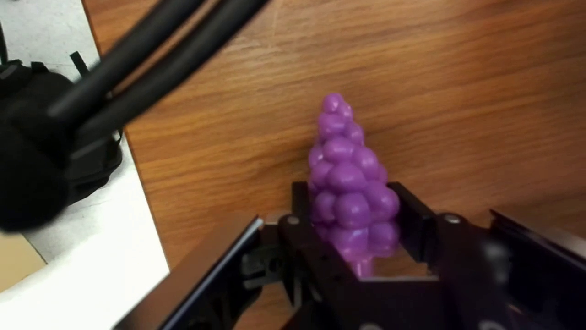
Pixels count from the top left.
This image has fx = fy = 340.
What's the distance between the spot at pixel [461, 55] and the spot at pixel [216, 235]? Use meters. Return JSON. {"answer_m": 0.143}
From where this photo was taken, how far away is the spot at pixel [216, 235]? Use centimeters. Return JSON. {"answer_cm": 11.6}
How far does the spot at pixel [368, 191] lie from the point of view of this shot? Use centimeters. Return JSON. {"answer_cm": 13.8}
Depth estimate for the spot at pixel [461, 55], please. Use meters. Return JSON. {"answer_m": 0.165}
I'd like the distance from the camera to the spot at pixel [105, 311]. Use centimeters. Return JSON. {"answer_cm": 101.3}
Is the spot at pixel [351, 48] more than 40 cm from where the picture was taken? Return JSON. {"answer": false}
